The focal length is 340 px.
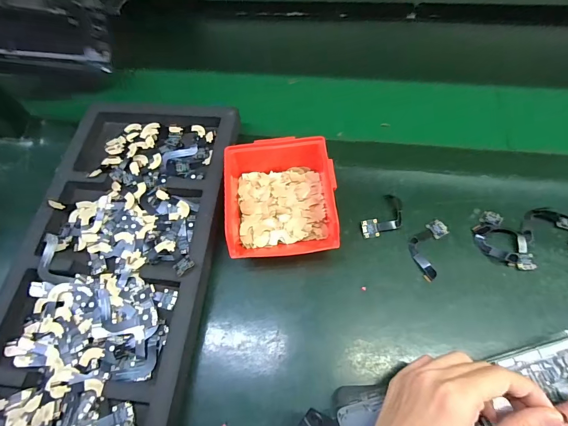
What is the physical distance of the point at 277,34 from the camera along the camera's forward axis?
880 millimetres

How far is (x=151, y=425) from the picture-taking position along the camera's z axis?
0.311m

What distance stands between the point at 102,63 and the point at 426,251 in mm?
544

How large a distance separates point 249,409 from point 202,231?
19.3cm

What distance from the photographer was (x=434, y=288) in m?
0.383

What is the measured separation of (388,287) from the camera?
1.271 ft

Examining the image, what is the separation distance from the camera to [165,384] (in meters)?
0.322

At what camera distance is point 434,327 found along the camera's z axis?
36.6cm

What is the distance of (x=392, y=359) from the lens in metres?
0.350

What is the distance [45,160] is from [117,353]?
0.324 meters

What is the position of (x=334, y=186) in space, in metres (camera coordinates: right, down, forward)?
(0.055, -0.029, 0.374)

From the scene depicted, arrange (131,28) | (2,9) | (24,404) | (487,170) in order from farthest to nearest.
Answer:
(131,28)
(2,9)
(487,170)
(24,404)

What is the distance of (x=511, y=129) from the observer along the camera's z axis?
1.665 ft

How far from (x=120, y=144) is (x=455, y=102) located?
20.08 inches

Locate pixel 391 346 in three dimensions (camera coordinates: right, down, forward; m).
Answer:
(0.112, 0.139, 0.357)

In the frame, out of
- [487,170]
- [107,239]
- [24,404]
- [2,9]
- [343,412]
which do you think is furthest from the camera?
[2,9]

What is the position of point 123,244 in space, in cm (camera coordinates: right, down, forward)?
(-19.2, 3.7, 41.1)

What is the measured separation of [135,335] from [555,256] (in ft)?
1.550

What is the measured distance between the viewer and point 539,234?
39.5 centimetres

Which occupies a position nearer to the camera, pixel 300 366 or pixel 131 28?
pixel 300 366

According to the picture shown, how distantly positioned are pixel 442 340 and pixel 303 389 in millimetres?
154

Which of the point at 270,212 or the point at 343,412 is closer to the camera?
the point at 343,412

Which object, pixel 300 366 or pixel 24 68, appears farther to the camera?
pixel 24 68
